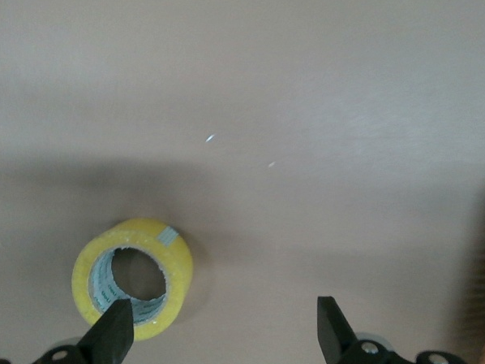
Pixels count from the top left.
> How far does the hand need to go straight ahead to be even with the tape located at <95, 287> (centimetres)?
14
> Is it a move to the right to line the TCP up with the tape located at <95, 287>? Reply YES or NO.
NO
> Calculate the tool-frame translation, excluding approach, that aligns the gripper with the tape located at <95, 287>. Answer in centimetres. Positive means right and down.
-13, 5
